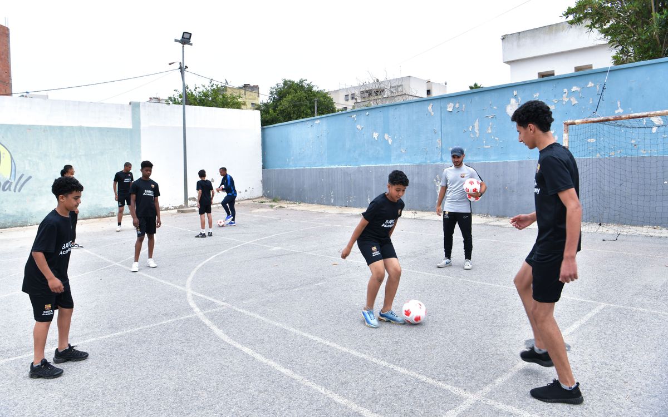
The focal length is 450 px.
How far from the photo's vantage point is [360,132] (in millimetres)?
19359

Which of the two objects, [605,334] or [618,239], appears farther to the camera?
[618,239]

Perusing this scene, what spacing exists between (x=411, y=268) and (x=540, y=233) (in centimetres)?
458

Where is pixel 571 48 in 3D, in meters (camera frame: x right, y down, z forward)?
(14.79, -9.98, 28.25)

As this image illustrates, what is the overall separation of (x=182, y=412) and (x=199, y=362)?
0.90 metres

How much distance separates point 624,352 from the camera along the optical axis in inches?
162

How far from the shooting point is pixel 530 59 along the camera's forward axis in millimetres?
30109

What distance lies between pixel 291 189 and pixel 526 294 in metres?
19.9

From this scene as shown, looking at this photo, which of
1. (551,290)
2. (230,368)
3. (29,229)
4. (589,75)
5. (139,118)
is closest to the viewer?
(551,290)

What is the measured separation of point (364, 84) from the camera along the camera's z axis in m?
34.9

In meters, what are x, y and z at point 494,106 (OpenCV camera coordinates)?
(5.08, -3.24, 14.44)

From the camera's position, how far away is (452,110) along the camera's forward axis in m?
15.6

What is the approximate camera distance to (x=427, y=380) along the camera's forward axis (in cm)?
373

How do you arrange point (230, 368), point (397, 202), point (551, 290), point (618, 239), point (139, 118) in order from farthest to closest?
point (139, 118), point (618, 239), point (397, 202), point (230, 368), point (551, 290)

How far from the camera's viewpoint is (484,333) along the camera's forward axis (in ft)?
15.6

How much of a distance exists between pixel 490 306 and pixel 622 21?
47.0 ft

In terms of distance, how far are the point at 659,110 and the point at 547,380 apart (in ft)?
34.1

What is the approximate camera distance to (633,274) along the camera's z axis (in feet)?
22.5

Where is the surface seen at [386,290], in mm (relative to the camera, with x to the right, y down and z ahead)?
(592, 934, 5168)

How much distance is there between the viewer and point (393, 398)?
3.45 metres

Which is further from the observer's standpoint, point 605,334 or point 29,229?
point 29,229

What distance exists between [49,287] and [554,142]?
439 centimetres

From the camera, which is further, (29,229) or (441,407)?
(29,229)
